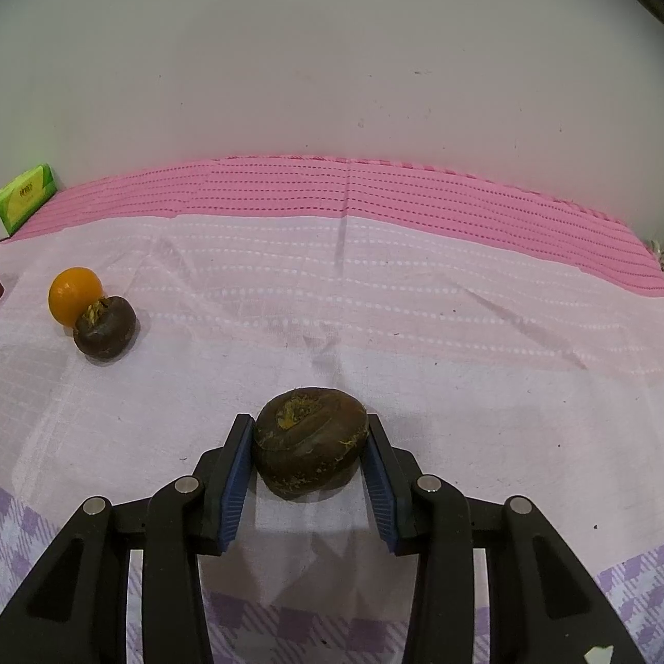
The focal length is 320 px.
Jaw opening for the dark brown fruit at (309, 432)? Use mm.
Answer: ~41 millimeters
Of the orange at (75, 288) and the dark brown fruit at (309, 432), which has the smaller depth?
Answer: the dark brown fruit
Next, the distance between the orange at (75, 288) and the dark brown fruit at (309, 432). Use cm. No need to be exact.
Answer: ~15 centimeters
